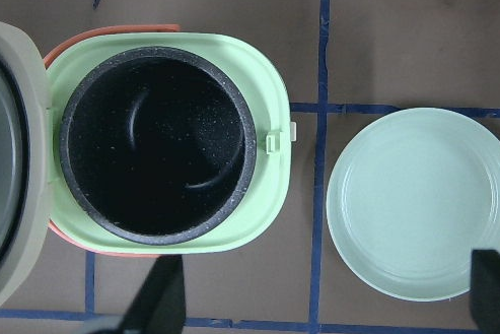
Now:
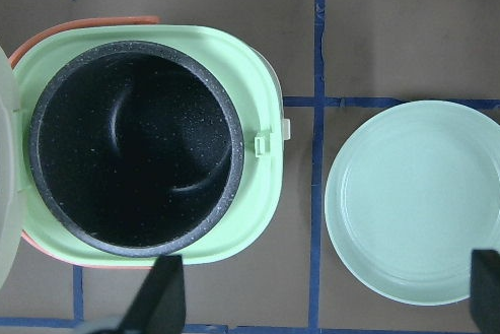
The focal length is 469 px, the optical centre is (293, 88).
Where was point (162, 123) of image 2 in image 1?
[177, 124]
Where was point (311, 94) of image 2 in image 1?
[315, 101]
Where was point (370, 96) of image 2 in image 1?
[370, 103]
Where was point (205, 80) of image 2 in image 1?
[222, 83]
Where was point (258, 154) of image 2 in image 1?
[268, 151]
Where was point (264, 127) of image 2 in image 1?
[274, 127]
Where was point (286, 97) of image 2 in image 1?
[292, 103]
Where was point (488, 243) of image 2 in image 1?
[481, 243]
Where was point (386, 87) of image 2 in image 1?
[386, 95]
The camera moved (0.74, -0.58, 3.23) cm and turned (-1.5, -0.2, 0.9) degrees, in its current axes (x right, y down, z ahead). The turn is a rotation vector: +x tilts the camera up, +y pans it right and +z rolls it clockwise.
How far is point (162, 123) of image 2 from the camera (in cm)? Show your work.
Match in image 1: (177, 124)
Lens distortion: small
Corrected for the turn = (177, 124) rotated by (1.5, 0.2, -0.9) degrees = (179, 113)
Disparity in x = 179 - 162 = 17 px
Pixels from centre = 179 - 293 = -114 px
Depth = (focal length * move right - pixels from centre * move ahead) / disparity = (469 * 0.74 - (-114) * 3.23) / 17 = (347.06 - (-368.22)) / 17 = 715.28 / 17 = 42.1 cm
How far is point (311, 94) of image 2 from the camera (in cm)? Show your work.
Match in image 1: (315, 101)
Lens distortion: small
Corrected for the turn = (315, 101) rotated by (1.5, 0.2, -0.9) degrees = (317, 88)
Disparity in x = 317 - 311 = 6 px, too small to triangulate
Depth by eye ~ 47.1 cm
